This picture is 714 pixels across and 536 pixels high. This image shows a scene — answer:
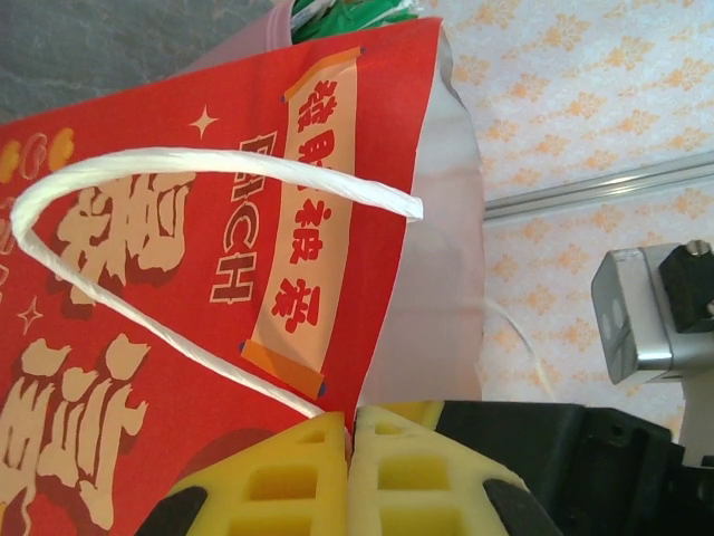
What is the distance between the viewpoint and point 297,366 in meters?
0.118

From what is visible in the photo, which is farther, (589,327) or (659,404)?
(589,327)

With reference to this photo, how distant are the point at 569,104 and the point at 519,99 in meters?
0.075

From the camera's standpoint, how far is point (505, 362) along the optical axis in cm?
80.4

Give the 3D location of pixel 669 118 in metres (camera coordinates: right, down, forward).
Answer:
(0.480, -0.226, 0.654)

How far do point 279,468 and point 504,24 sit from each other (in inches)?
24.47

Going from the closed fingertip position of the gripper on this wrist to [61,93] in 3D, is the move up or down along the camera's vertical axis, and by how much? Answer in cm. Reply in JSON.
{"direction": "up", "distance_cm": 16.2}

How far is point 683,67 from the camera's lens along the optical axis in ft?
1.886

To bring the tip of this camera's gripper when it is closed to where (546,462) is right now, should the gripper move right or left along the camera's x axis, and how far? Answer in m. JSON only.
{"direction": "right", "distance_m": 0.047}

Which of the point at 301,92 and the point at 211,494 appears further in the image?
the point at 301,92

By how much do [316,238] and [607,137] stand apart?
75.0 cm

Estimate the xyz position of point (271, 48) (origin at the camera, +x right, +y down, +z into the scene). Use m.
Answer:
(-0.055, -0.151, 0.298)

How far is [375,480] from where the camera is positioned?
2.48 inches

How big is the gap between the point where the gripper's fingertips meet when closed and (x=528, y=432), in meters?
0.049

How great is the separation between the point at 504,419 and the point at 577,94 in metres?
0.665

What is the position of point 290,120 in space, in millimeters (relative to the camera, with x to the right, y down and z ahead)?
(-20, -50, 147)

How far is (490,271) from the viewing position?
2.912 feet

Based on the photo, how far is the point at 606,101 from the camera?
0.641 meters

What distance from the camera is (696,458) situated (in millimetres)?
108

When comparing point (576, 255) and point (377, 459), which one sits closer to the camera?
point (377, 459)

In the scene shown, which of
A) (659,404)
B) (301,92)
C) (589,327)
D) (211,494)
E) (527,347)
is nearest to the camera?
(211,494)

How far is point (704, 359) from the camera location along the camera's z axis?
126mm

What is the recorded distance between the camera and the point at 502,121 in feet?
2.310

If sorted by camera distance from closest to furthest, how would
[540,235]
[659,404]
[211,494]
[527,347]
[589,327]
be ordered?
[211,494], [659,404], [589,327], [527,347], [540,235]

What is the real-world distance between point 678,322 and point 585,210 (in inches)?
30.76

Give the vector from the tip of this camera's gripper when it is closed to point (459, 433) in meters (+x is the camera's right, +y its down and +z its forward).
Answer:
(0.028, 0.010, 0.026)

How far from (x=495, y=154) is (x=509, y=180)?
3.26 inches
